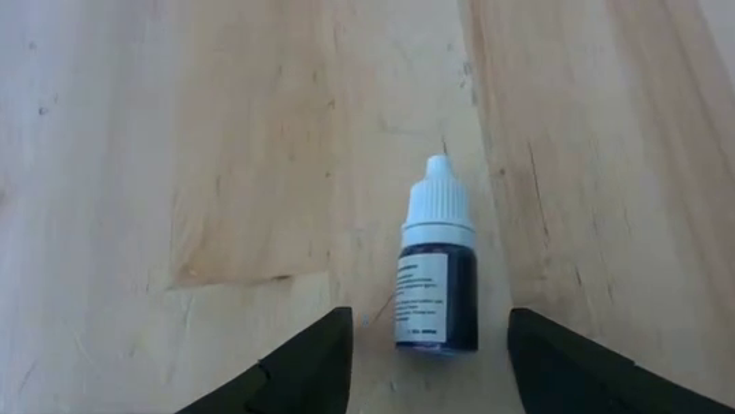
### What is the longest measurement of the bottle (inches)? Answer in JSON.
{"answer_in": 1.7}

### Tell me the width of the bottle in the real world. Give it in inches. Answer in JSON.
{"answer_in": 0.6}

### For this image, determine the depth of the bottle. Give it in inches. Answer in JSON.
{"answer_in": 3.5}

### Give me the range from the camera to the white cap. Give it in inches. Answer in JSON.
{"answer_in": 3.7}

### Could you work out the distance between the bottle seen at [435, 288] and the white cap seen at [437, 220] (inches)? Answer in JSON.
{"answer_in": 0.6}

